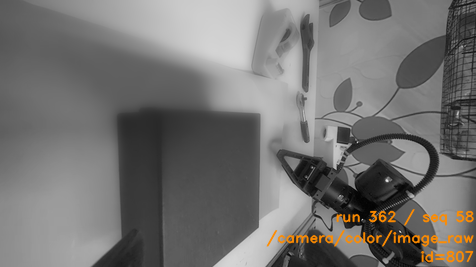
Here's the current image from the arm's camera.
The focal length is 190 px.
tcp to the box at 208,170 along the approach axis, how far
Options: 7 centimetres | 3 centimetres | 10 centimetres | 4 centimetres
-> 7 centimetres
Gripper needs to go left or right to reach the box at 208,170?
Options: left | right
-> left
